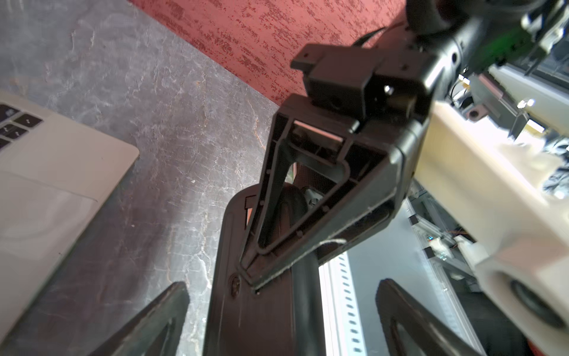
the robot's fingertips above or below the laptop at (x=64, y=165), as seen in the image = below
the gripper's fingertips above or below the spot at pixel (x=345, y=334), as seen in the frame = above
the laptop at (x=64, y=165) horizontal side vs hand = left
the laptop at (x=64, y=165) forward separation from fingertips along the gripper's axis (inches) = 5.3
